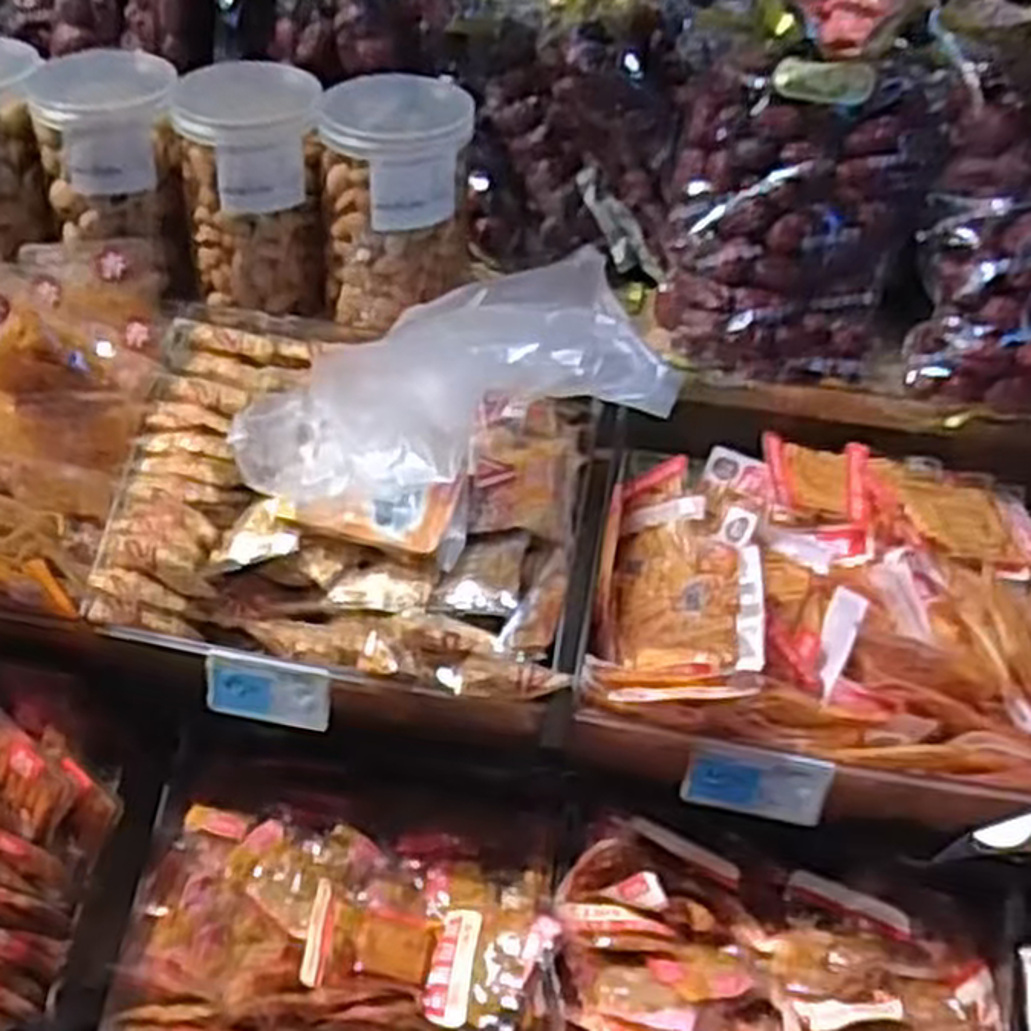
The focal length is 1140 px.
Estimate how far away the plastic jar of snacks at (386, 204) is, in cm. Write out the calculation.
Endpoints: (378, 74), (378, 337)
True size ≈ 17.8 cm
Size in the image = 337 − 74 = 263 px
Depth = focal length × true size / size in the image = 1140 × 17.8 / 263 = 77.2 cm
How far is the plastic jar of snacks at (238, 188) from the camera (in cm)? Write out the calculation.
Endpoints: (245, 61), (247, 310)
True size ≈ 17.2 cm
Size in the image = √((247 − 245)² + (310 − 61)²) = 249 px
Depth = focal length × true size / size in the image = 1140 × 17.2 / 249 = 78.7 cm
